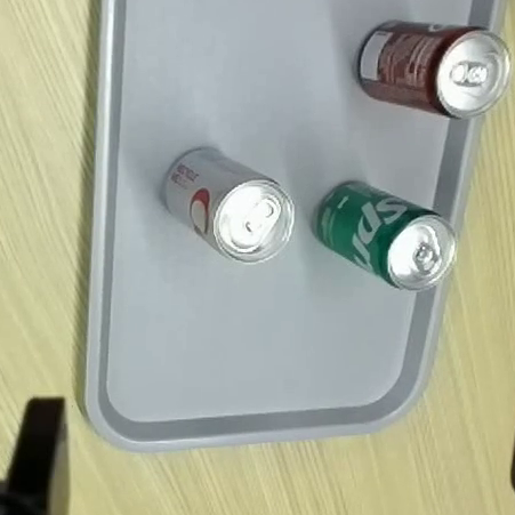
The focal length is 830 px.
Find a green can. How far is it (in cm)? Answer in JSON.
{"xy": [384, 233], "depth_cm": 56.6}
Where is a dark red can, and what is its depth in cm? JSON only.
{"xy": [435, 69], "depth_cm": 52.4}
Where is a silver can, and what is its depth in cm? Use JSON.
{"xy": [228, 206], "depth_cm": 51.4}
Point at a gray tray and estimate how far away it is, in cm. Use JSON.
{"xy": [243, 352], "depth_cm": 67.7}
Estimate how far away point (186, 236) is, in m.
0.627
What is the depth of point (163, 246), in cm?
62.6
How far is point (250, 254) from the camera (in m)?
0.531
